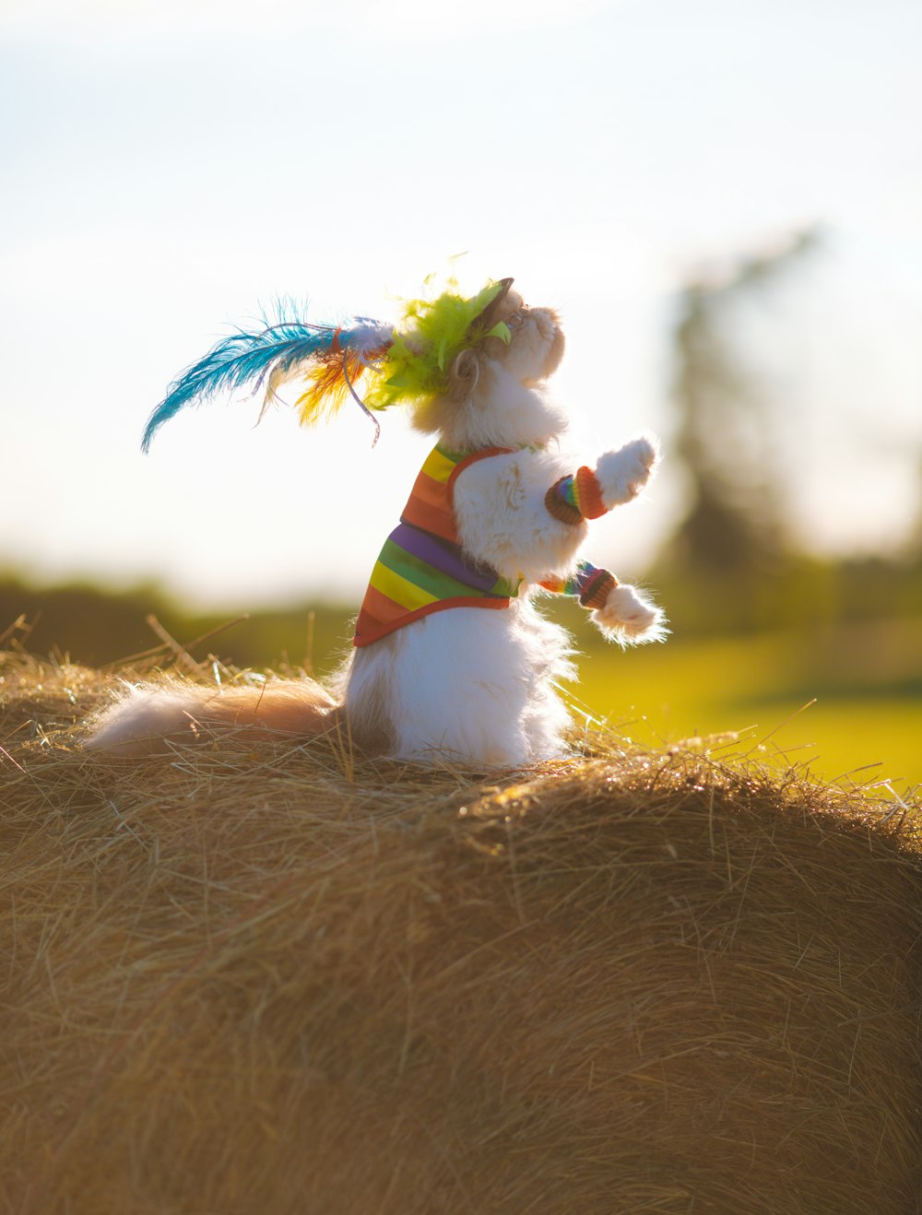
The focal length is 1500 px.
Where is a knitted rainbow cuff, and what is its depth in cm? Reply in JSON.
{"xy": [585, 584], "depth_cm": 130.4}
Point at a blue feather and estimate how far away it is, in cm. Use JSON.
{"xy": [248, 361], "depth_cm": 126.0}
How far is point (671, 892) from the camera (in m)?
1.076
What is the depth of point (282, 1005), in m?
0.972
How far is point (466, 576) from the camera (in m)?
1.235
